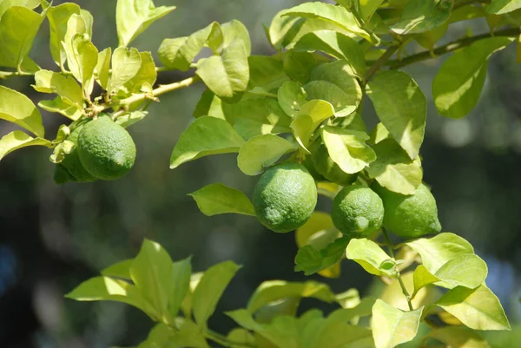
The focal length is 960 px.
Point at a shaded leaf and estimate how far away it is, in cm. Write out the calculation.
Location: (221, 200)
Edge pixels: (188, 194), (253, 206)
Size in pixels = √((253 − 188)² + (206 − 194)²) = 66 px
Actual size ≈ 5.6 cm
Depth = focal length × actual size / size in pixels = 960 × 5.6 / 66 = 81.5 cm
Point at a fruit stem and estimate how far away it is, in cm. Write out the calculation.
Location: (398, 274)
Edge pixels: (383, 228), (412, 310)
Size in pixels = √((412 − 383)² + (310 − 228)²) = 87 px
Actual size ≈ 7.4 cm
Depth = focal length × actual size / size in pixels = 960 × 7.4 / 87 = 81.7 cm
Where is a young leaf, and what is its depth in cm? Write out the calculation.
Location: (111, 293)
Edge pixels: (76, 286), (154, 309)
Size in pixels = √((154 − 76)² + (309 − 286)²) = 81 px
Actual size ≈ 8.1 cm
Depth = focal length × actual size / size in pixels = 960 × 8.1 / 81 = 96.0 cm
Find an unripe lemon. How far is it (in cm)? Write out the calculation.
Location: (285, 197)
Edge pixels: (271, 229), (299, 164)
Size in pixels = √((299 − 271)² + (229 − 164)²) = 71 px
Actual size ≈ 5.6 cm
Depth = focal length × actual size / size in pixels = 960 × 5.6 / 71 = 75.7 cm
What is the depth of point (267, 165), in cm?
76.7
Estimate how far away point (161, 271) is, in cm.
98.0
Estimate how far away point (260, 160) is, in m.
0.77
